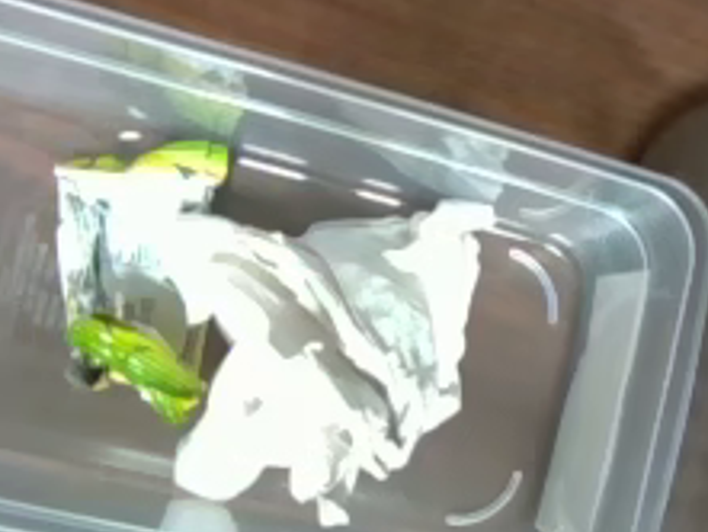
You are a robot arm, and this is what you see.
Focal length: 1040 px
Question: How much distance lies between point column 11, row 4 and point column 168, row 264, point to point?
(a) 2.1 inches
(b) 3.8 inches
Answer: (b) 3.8 inches

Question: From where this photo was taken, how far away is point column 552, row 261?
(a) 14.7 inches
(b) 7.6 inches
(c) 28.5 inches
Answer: (a) 14.7 inches

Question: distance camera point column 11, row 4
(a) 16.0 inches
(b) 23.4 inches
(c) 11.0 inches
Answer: (c) 11.0 inches

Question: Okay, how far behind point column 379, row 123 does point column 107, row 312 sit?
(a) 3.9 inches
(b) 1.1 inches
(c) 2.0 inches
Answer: (c) 2.0 inches

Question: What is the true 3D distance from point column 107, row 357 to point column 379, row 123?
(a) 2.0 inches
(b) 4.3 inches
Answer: (b) 4.3 inches

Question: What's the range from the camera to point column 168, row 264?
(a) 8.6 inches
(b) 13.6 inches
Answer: (b) 13.6 inches

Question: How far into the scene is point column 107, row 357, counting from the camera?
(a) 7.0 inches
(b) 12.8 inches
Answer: (b) 12.8 inches

